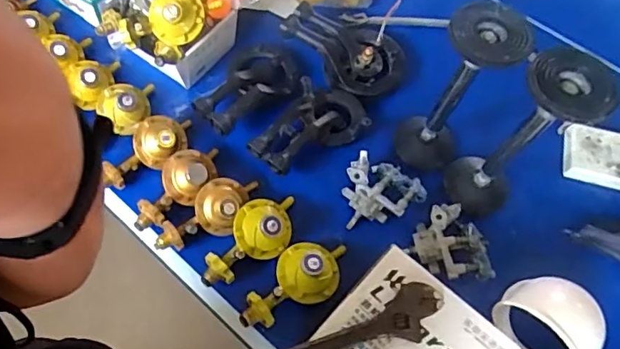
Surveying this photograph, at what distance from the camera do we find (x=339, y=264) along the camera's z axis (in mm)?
768

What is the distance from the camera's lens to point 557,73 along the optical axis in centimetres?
62.7

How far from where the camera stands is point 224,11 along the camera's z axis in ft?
2.715

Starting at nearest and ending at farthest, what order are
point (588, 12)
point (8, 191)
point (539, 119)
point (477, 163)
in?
point (8, 191) → point (539, 119) → point (477, 163) → point (588, 12)

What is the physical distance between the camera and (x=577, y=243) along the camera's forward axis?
82.8 centimetres

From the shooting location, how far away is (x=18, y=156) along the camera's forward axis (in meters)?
0.124

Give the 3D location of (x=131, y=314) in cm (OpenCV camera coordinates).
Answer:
(-49.9, 39.1, 142.0)

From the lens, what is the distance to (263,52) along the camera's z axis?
0.907 metres

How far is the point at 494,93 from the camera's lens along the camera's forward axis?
916 mm

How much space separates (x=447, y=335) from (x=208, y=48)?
0.555 meters

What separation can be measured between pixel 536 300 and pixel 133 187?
0.568 m

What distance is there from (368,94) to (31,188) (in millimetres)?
799

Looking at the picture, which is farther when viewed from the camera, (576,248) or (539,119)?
(576,248)

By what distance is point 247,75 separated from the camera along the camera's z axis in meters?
0.843

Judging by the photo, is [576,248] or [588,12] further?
[588,12]

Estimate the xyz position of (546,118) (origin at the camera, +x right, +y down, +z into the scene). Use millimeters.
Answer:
(273, -67, 665)

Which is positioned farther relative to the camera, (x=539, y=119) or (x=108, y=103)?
(x=108, y=103)

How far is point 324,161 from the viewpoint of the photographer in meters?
0.835

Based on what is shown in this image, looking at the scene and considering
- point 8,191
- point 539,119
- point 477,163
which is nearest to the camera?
point 8,191

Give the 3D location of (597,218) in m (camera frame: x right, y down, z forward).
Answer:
(0.421, 0.065, 0.856)

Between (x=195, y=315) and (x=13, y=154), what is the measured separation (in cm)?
141.2

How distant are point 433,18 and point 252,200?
0.507 m

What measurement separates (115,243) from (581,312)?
1107 mm
